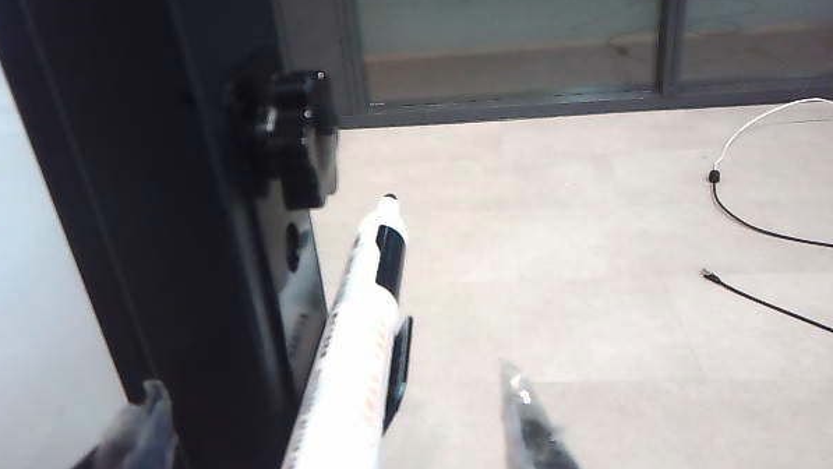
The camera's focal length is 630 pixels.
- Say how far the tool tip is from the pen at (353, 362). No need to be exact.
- 21 millimeters
